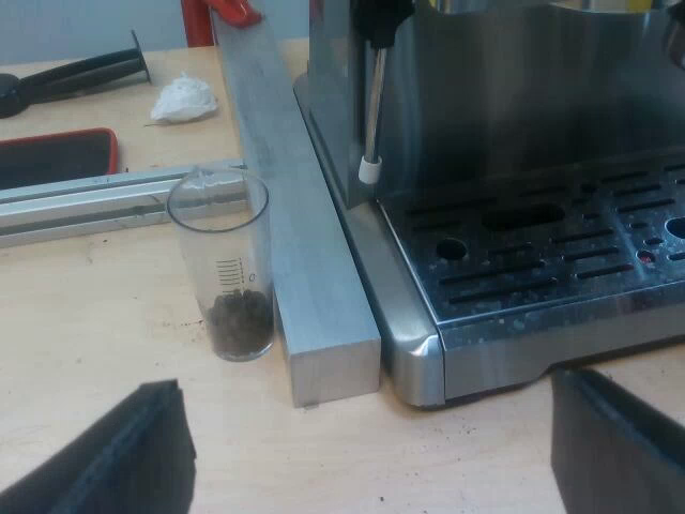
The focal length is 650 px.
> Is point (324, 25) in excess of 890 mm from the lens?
no
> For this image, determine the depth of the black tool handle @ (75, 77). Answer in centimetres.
That's 59.0 cm.
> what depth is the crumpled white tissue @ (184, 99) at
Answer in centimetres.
I'd say 55.9 cm.
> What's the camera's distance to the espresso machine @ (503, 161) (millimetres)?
The espresso machine @ (503, 161) sits about 430 mm away.
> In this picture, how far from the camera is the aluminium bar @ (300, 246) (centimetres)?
Close to 39.6 cm.
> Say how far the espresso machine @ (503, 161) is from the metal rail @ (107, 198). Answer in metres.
Around 0.274 m.
